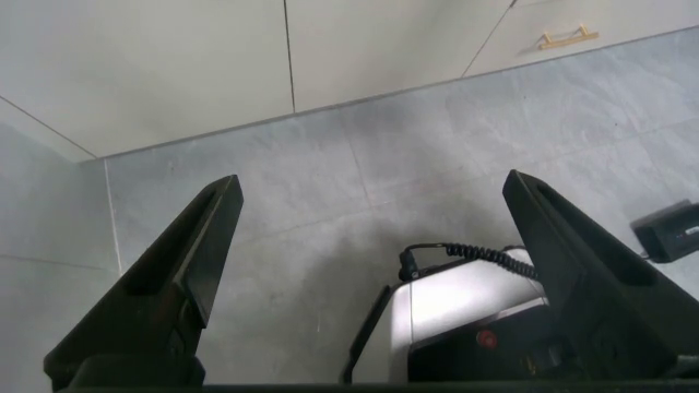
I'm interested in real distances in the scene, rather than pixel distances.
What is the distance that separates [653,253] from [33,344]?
1.241 m

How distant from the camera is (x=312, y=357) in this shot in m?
0.732

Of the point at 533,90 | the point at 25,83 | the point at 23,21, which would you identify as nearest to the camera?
the point at 23,21

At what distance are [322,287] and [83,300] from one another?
0.434 m

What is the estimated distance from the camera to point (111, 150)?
674 millimetres

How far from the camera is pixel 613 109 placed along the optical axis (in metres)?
0.981

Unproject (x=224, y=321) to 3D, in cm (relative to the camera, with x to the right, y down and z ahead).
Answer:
(-25.6, 24.9, 73.5)

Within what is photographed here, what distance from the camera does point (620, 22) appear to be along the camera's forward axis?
2.655ft

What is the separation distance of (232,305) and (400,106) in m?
0.622

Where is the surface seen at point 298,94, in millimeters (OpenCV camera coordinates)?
(-94, -205, 681)

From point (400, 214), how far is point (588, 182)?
1.681ft

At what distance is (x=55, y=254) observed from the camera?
56.9cm

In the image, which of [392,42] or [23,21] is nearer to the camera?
[23,21]

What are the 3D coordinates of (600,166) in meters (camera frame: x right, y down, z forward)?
(0.668, -0.093, 0.931)

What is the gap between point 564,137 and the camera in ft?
3.096

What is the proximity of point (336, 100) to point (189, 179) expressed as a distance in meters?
0.380

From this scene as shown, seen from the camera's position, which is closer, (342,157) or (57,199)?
(57,199)

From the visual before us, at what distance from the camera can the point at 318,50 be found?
57.1 centimetres

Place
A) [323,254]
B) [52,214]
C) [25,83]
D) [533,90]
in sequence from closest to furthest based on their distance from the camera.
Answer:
[25,83], [52,214], [323,254], [533,90]

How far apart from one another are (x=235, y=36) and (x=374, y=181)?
0.465 m

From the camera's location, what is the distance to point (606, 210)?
0.898 meters

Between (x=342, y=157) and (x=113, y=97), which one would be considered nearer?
(x=113, y=97)

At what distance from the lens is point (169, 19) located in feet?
1.412
